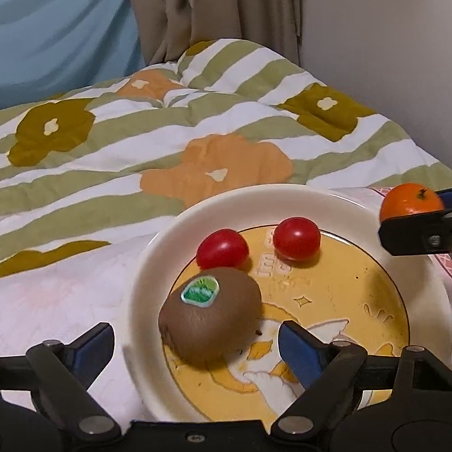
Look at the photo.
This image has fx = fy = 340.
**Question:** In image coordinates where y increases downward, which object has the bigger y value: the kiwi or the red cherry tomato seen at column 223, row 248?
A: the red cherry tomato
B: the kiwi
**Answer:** B

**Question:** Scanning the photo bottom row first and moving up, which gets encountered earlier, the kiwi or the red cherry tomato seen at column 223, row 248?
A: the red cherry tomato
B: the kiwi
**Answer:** B

